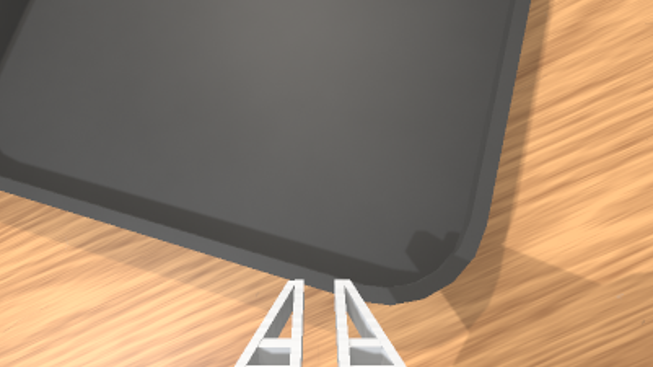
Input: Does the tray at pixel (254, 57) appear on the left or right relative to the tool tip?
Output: left
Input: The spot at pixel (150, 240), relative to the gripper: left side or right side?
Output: left
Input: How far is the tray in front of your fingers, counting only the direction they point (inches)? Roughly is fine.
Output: 4
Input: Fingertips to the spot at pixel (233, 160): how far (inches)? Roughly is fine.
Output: 3
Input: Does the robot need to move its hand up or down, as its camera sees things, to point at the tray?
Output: up
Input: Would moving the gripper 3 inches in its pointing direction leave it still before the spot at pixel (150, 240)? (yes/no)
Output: No
